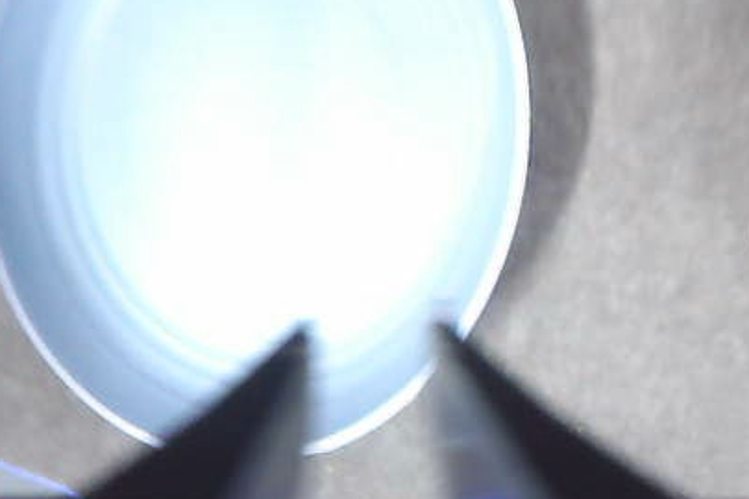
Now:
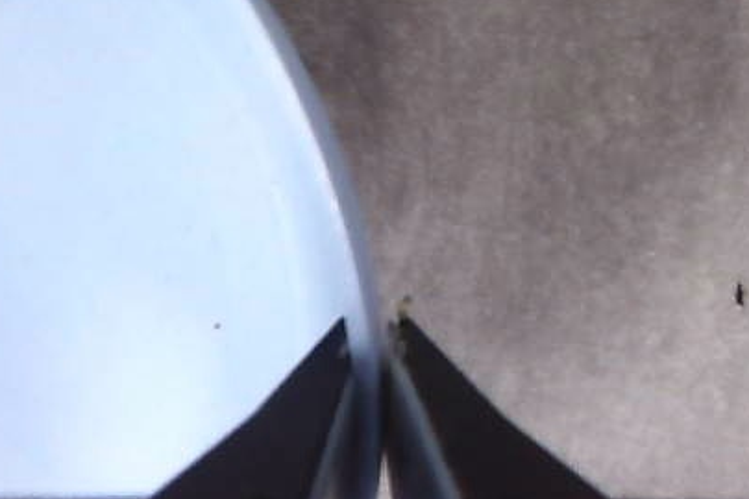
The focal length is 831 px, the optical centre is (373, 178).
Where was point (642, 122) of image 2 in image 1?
[655, 55]
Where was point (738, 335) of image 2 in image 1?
out of view
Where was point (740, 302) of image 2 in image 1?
out of view
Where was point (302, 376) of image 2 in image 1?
on the gripper
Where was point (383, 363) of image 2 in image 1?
on the gripper
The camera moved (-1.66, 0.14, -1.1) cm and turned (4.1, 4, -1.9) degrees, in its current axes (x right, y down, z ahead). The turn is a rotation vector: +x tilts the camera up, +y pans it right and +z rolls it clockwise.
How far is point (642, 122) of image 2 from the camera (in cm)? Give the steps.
Match in image 1: (655, 55)
Lens distortion: small
With the camera's turn undone = (655, 55) rotated by (-4.1, -4, 1.9) degrees = (593, 125)
Disparity in x = 593 - 642 = -49 px
Pixels from centre = 593 - 373 = 220 px
Depth = (focal length * move right - pixels from centre * move ahead) / disparity = (831 * (-1.66) - 220 * (-1.1)) / (-49) = (-1379.46 - (-242)) / (-49) = -1137.46 / (-49) = 23.2 cm
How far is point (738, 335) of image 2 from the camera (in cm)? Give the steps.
Match in image 1: out of view, so can't triangulate
Estimated depth: about 22.0 cm
